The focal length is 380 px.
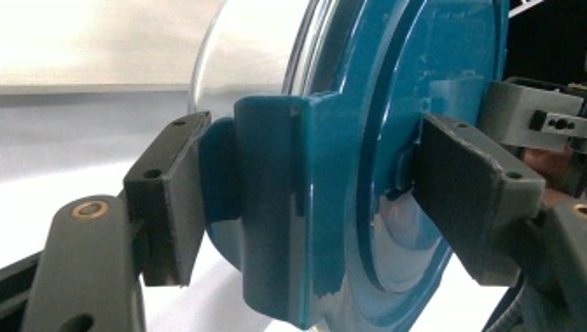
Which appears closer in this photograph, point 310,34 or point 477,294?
point 310,34

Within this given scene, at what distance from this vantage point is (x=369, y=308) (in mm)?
120

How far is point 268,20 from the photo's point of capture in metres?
0.113

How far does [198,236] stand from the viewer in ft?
0.301

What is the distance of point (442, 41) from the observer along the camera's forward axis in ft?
0.373

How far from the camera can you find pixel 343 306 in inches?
4.05

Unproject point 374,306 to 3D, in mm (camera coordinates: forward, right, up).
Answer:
(124, 26, -45)

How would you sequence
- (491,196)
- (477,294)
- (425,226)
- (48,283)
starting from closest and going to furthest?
(48,283) < (491,196) < (425,226) < (477,294)

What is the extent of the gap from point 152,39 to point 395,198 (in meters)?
0.181

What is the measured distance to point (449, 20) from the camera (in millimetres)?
115

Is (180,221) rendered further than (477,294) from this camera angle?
No

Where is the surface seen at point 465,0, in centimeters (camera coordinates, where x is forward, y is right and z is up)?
(12.2, 5.6, 5.4)

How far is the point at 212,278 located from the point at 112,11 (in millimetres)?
164

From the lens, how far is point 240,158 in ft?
0.288

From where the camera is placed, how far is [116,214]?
0.233 feet

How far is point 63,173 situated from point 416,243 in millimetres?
166

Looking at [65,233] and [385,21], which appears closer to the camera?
[65,233]

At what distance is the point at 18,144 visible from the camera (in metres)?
0.174

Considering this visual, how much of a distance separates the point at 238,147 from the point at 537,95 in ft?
0.429

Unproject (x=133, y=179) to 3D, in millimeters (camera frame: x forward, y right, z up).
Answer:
(73, -31, -2)

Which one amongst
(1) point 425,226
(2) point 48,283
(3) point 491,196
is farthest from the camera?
(1) point 425,226

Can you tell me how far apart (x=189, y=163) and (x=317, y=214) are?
0.101ft

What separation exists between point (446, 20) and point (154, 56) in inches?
6.70
